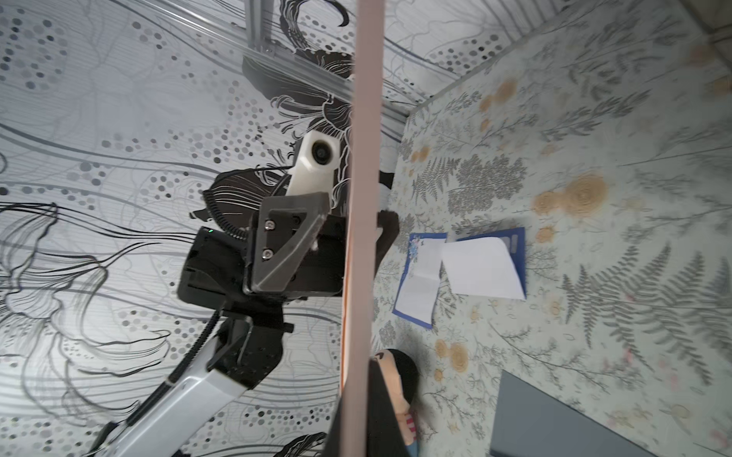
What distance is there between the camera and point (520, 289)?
333 mm

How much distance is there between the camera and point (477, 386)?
1.194ft

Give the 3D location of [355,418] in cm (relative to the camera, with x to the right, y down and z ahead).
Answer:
(-0.3, 4.3, 6.3)

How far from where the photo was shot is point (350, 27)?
20.51 inches

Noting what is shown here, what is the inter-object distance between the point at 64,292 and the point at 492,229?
832 millimetres

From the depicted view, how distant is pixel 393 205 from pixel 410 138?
0.569 ft

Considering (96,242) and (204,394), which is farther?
(96,242)

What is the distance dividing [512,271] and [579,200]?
108 millimetres

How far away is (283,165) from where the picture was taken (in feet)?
2.23

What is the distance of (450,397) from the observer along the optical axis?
1.315 ft

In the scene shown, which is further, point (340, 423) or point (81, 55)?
point (81, 55)

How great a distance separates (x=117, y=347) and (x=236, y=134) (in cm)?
52.0

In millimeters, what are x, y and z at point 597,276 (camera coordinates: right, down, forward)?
(235, 45, 265)

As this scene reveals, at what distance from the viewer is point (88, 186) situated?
1.754 ft

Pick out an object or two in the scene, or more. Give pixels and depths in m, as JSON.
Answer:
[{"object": "blue envelope", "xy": [520, 247], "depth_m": 0.349}]

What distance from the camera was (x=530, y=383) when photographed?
0.991 feet

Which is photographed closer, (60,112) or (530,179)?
(530,179)

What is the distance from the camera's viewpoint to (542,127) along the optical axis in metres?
0.35
